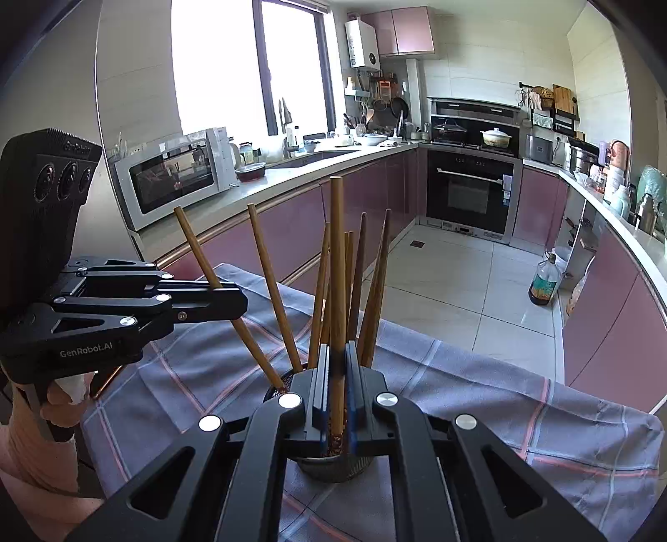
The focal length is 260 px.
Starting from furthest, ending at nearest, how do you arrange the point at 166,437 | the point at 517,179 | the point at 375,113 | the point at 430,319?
the point at 375,113 > the point at 517,179 > the point at 430,319 > the point at 166,437

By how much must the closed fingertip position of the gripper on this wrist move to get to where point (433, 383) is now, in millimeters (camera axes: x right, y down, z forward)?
(113, 74, 136)

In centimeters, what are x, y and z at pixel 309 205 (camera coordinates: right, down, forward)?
(-10.2, -34.0, 100.6)

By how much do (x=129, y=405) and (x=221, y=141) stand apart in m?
0.861

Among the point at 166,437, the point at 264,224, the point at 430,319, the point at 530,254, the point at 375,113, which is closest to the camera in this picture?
the point at 166,437

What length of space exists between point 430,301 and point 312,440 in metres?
1.535

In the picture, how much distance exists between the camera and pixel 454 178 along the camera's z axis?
189.8 centimetres

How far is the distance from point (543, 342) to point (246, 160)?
1984 millimetres

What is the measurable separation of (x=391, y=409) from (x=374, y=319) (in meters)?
0.097

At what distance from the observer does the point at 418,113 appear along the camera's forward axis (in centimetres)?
208.9

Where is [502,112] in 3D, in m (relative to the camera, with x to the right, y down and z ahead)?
(1.585, -1.658, 1.581)

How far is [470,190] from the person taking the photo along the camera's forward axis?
1.875 metres

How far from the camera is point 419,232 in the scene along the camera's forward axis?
221.0cm

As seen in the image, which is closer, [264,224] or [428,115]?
[264,224]

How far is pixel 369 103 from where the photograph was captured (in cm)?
197.7

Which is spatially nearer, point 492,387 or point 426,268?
point 492,387

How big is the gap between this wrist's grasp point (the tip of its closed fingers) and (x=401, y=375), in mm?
186

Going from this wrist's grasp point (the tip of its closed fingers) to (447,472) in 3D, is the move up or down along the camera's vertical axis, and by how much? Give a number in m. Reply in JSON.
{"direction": "down", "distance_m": 0.020}

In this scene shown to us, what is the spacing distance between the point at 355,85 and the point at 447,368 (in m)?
2.411

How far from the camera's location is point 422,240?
2.099 meters

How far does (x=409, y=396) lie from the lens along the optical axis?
10.24 inches

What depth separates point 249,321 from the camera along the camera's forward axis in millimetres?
385

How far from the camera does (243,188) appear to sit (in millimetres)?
859

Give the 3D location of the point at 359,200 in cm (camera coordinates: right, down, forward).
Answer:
(13.7, -48.3, 134.1)

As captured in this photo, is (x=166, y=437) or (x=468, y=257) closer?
(x=166, y=437)

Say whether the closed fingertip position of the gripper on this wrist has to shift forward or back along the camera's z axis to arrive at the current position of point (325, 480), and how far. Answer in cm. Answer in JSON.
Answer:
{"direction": "forward", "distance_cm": 6.5}

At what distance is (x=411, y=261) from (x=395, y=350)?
1.641 metres
